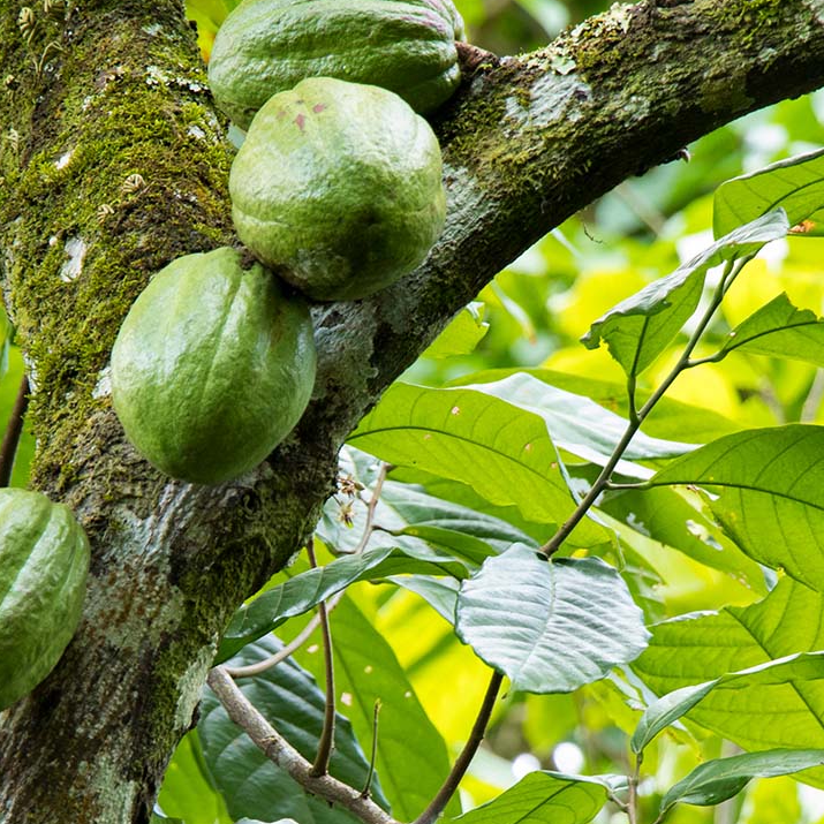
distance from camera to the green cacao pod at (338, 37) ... 1.04 meters
